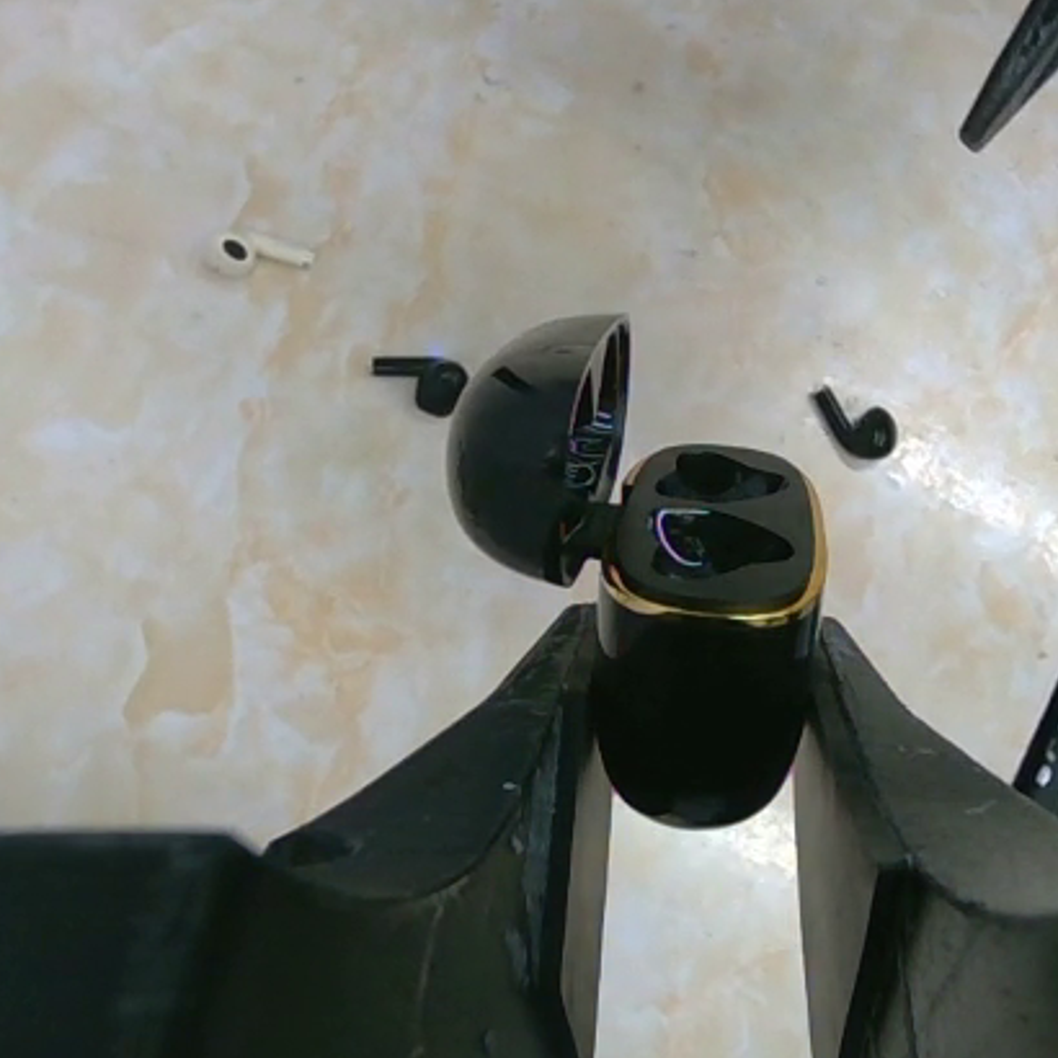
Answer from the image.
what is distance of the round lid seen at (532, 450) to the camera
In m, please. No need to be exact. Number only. 0.11
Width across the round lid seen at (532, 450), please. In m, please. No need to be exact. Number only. 0.02
